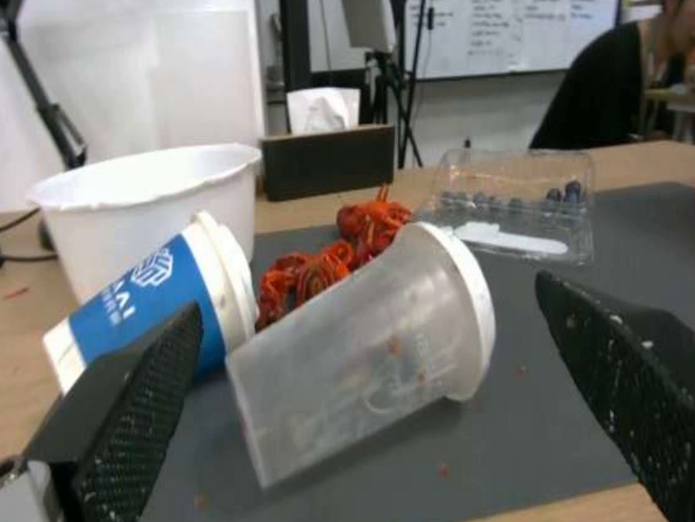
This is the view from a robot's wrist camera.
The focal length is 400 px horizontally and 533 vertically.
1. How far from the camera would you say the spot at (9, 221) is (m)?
approximately 0.650 m
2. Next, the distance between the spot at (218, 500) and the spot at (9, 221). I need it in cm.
approximately 68.0 cm
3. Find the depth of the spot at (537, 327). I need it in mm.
approximately 331 mm
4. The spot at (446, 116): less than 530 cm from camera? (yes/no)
yes
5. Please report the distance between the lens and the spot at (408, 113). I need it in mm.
approximately 1973 mm
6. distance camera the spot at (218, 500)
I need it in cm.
approximately 21.5 cm
